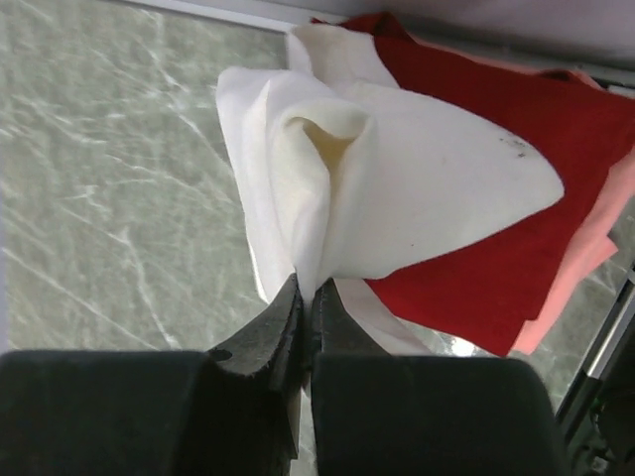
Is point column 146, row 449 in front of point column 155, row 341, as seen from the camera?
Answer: yes
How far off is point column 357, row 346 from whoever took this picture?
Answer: 80 millimeters
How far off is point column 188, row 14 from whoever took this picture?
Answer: 380 millimeters
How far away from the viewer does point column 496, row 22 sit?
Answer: 289 millimeters
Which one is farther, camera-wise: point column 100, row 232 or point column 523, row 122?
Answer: point column 100, row 232
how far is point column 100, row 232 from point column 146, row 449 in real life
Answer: 518 millimeters
